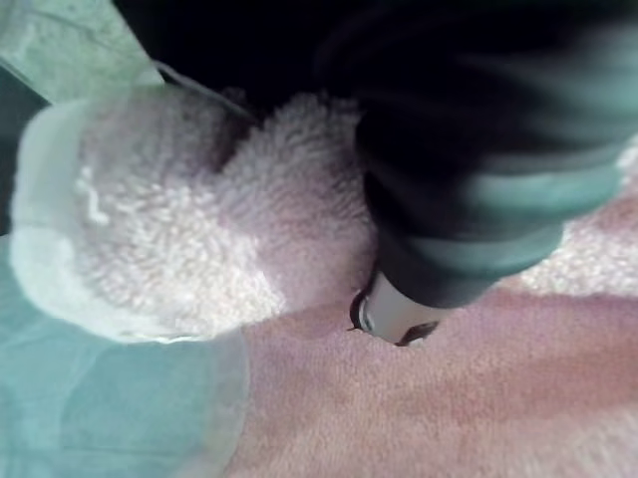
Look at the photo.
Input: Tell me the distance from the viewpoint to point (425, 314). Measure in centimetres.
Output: about 7.4 centimeters
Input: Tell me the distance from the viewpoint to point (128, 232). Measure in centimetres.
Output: about 8.3 centimeters
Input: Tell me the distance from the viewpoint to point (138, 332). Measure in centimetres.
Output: about 8.8 centimeters
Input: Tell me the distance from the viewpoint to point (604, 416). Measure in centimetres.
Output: about 11.2 centimeters
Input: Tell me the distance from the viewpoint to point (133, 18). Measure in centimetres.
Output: about 6.8 centimeters
